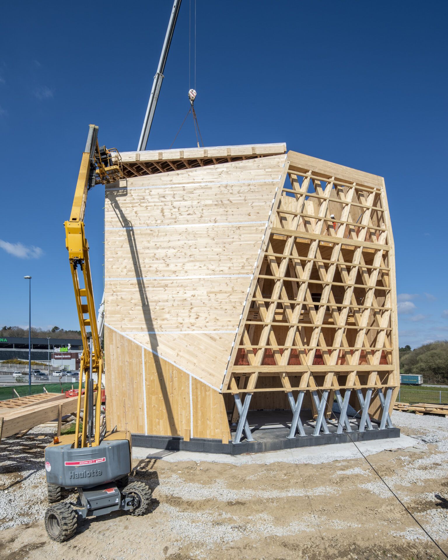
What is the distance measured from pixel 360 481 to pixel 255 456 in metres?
4.47

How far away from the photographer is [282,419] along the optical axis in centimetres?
2156

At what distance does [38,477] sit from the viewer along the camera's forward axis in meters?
13.0

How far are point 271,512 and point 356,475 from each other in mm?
4738

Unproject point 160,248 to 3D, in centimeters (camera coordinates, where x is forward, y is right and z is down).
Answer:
(1728, -311, -154)

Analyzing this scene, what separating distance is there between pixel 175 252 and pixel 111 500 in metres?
10.6

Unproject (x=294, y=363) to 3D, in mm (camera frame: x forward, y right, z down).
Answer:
(18031, 3604, 4291)

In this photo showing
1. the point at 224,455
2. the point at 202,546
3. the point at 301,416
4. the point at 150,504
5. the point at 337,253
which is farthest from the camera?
the point at 301,416

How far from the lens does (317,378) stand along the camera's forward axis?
24.9 meters

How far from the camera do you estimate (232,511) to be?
10.5 metres

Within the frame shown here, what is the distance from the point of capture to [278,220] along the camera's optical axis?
17266mm

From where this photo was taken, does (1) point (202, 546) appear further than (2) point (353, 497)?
No

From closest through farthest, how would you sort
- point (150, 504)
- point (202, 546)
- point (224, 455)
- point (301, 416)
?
1. point (202, 546)
2. point (150, 504)
3. point (224, 455)
4. point (301, 416)

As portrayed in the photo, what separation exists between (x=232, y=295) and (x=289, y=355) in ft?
13.5

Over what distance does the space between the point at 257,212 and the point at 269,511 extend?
12.0 m

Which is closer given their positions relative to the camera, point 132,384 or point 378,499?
point 378,499

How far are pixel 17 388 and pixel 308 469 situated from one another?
2464 centimetres

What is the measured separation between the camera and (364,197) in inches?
800

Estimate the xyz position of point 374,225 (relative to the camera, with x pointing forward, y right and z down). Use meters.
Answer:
(20.62, 8.78, -3.17)

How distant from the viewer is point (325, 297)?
714 inches

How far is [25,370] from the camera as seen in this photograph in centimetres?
5762

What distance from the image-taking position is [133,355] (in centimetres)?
1689

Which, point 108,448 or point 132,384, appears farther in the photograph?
point 132,384
